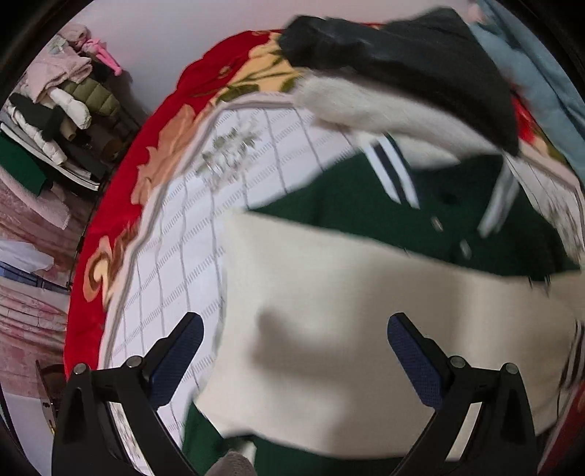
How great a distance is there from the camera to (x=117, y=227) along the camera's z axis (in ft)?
1.215

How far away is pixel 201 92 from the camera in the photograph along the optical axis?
0.482 meters

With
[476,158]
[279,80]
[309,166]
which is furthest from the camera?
[279,80]

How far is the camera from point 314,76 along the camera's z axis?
0.225m

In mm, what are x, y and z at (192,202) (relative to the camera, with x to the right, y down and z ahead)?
(-156, -67, 324)

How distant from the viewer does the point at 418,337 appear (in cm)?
8.3

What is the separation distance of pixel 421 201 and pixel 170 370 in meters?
0.250

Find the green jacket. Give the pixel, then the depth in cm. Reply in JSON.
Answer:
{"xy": [365, 197], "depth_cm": 22.2}

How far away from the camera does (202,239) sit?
0.957ft

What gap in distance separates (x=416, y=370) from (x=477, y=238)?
0.187m

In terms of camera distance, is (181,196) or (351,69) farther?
(181,196)

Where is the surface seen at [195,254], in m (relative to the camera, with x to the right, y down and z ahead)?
(-0.130, 0.013, 0.286)

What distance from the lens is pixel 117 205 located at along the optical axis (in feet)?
1.306

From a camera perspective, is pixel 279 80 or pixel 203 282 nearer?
pixel 203 282

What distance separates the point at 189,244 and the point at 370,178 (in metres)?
0.248

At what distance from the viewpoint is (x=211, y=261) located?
274 millimetres

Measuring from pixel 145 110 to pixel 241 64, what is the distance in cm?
108.9

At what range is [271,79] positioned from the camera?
0.416 meters
